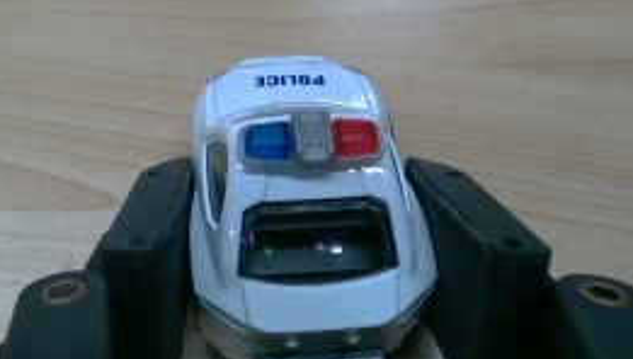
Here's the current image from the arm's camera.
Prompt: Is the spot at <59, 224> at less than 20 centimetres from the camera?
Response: yes

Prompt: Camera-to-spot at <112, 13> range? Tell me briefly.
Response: Roughly 13.6 centimetres from the viewpoint.

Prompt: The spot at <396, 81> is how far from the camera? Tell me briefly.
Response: 13.4 centimetres.

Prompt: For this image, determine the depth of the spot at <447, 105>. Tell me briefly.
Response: Roughly 13.2 centimetres from the viewpoint.

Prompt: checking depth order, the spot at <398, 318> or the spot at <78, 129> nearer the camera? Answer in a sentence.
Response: The closer one is the spot at <398, 318>.

